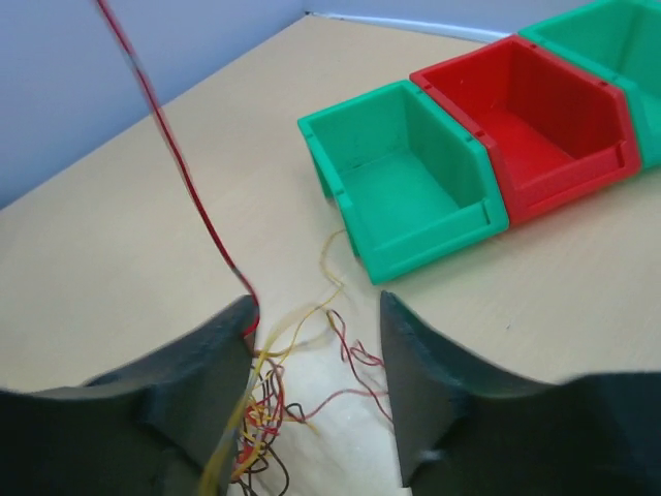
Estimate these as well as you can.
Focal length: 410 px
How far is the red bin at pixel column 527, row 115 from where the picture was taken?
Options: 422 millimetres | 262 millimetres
422 millimetres
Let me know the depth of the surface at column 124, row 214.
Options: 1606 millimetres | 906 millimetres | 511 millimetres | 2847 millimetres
511 millimetres
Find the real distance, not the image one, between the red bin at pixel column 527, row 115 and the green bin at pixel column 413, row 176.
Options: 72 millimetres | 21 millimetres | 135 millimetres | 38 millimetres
135 millimetres
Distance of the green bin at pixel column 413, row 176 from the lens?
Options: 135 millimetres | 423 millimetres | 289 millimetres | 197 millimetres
423 millimetres
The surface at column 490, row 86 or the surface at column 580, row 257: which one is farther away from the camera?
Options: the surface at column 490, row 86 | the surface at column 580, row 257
the surface at column 490, row 86
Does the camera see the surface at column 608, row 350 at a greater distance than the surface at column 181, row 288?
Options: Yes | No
No
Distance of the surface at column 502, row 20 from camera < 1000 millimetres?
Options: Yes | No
Yes
